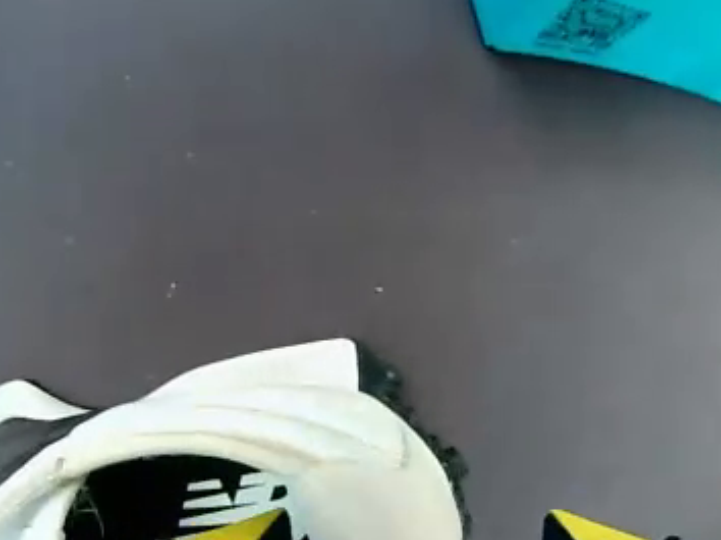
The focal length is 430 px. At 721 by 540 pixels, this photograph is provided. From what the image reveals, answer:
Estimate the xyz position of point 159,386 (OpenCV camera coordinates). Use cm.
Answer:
(-8.4, 4.3, 15.8)

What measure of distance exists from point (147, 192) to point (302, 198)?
0.224ft

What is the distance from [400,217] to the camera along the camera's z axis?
0.177m

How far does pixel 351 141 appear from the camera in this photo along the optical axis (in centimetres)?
17.8

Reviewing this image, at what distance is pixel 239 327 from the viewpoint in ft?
0.541

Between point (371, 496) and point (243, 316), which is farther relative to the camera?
point (243, 316)

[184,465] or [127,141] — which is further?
[127,141]

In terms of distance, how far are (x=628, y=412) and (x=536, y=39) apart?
19.3 cm

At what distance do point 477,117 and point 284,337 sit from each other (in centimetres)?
12.9

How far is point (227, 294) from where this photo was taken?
0.544ft

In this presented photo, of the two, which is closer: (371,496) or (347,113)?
(371,496)

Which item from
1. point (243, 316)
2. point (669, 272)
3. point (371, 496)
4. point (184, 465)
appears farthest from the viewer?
point (669, 272)

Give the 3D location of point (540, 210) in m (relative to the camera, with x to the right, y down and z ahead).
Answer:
(0.081, -0.030, 0.184)

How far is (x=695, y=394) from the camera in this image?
18.3 centimetres

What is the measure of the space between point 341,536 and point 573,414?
15.2cm

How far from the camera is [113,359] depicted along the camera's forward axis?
0.158m

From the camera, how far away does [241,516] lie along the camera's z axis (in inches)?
4.79

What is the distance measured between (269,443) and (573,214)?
0.169m

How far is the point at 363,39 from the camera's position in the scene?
0.186 meters

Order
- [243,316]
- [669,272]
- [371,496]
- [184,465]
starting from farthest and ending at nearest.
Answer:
[669,272] > [243,316] > [184,465] > [371,496]

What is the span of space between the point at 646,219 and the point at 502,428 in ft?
0.447

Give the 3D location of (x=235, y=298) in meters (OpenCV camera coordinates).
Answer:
(-0.050, 0.010, 0.166)

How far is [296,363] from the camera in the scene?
0.500 ft
